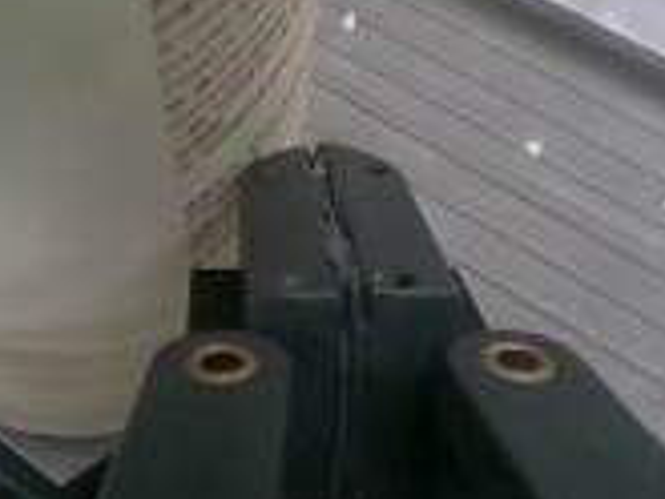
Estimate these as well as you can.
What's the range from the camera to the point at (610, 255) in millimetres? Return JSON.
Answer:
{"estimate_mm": 183}
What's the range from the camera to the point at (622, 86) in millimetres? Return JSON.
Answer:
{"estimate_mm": 198}
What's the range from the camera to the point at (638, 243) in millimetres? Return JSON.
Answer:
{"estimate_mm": 184}
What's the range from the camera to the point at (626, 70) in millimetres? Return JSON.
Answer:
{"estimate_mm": 200}
